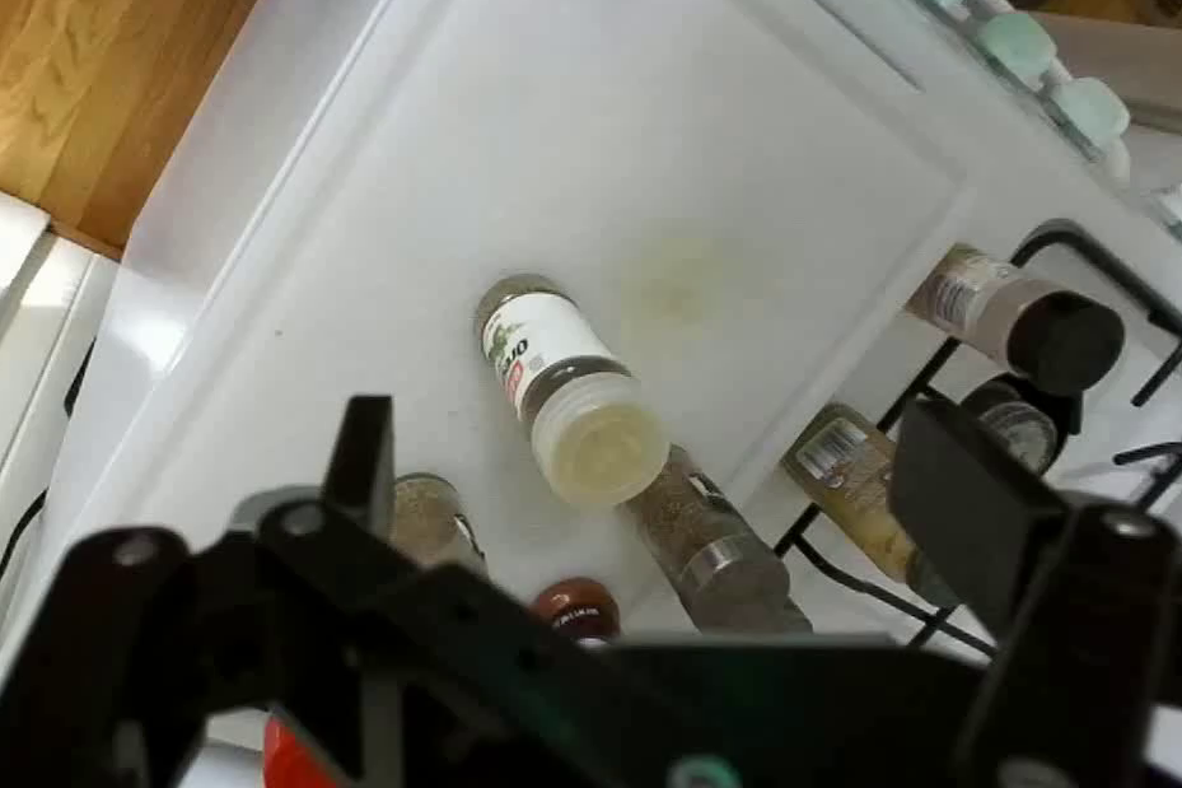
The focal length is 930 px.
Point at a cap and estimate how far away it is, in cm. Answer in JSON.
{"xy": [1065, 340], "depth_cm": 41.0}
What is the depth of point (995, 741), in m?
0.073
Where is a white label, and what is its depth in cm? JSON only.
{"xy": [535, 334], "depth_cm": 35.3}
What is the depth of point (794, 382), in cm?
46.3
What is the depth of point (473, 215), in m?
0.389
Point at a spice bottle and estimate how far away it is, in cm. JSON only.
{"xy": [591, 423], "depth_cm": 30.8}
